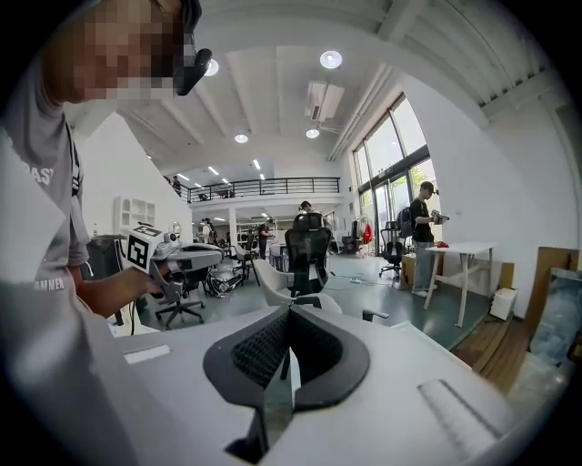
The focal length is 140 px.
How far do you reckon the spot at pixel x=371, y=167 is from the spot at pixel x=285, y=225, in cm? 464.5 cm
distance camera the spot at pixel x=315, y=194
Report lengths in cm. 606.2 cm
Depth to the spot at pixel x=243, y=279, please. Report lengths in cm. 259.8 cm
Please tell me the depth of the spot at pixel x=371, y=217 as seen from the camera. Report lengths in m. 4.590 m
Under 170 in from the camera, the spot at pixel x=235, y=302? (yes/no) yes
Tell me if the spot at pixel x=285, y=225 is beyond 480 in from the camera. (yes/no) no
